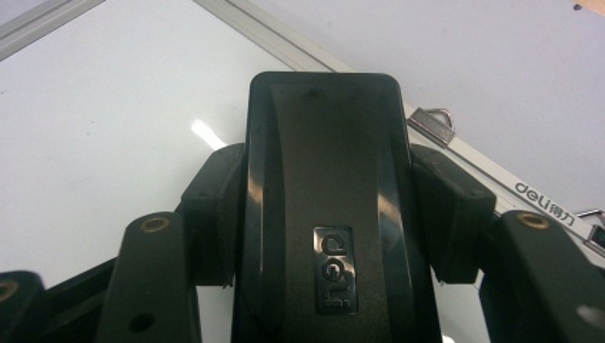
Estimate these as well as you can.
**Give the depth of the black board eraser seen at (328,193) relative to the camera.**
The black board eraser seen at (328,193) sits 8.2 centimeters from the camera.

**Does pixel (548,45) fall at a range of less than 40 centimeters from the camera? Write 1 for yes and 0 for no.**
1

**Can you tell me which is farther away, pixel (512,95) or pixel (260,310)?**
Between pixel (512,95) and pixel (260,310), the one lying at greater depth is pixel (512,95).

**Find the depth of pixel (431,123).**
Seen from the camera, pixel (431,123) lies at a depth of 12.0 centimeters.

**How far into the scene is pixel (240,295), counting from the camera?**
The scene depth at pixel (240,295) is 7.3 centimeters.

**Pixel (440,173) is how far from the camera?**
Pixel (440,173) sits 8.0 centimeters from the camera.

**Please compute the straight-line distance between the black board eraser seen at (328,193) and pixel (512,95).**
Measured point to point, the black board eraser seen at (328,193) and pixel (512,95) are 11.9 centimeters apart.

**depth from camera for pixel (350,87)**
Pixel (350,87) lies at roughly 9.9 centimeters from the camera.

